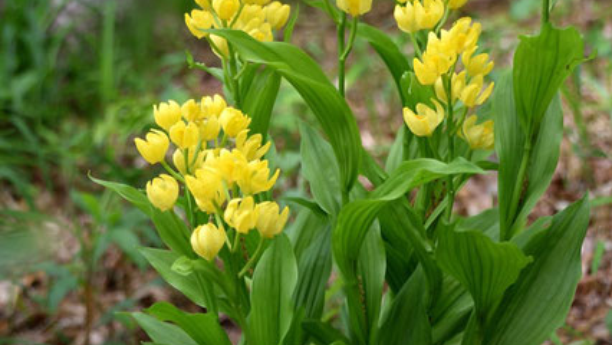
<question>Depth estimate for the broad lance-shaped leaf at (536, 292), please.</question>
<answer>Looks like 0.633 m.</answer>
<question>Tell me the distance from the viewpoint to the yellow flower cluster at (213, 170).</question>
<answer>Looks like 0.568 m.</answer>
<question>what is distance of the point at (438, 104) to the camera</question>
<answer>About 0.614 m from the camera.</answer>
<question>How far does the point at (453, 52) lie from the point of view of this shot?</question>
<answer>That's 0.591 m.</answer>
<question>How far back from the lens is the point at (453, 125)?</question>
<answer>0.619 m.</answer>
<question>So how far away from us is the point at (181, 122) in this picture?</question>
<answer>Maybe 0.594 m.</answer>
